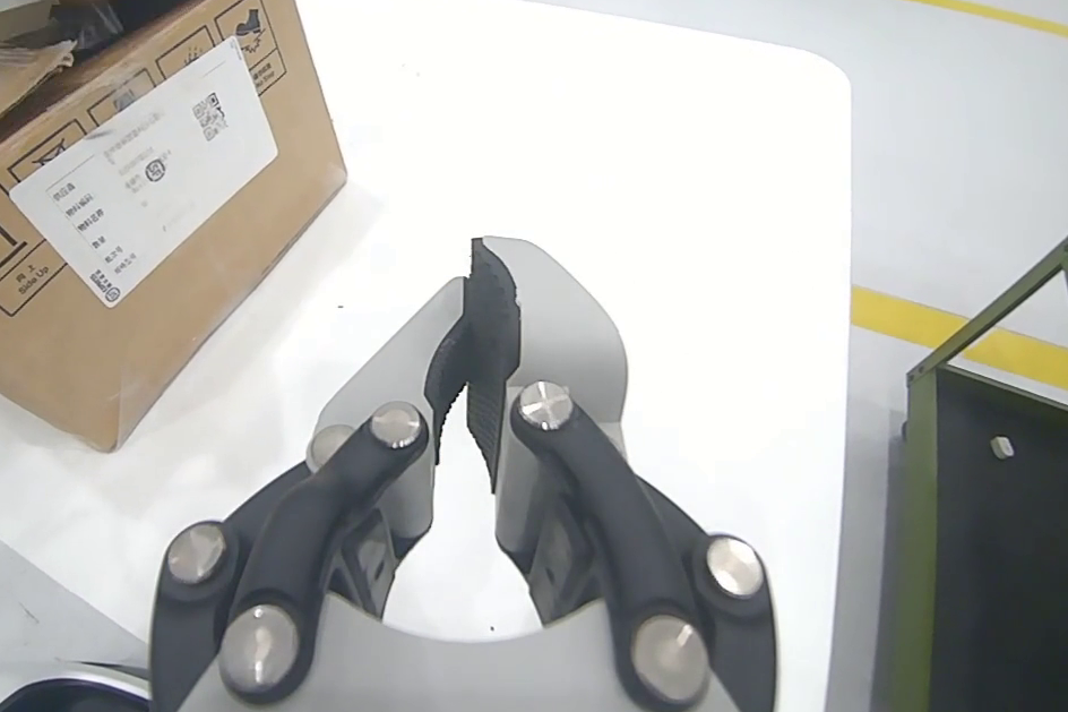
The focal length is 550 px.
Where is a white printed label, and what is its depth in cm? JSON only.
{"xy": [138, 183], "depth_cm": 25.5}
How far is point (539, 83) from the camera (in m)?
0.473
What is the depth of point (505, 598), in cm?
24.2
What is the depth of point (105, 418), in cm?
28.3
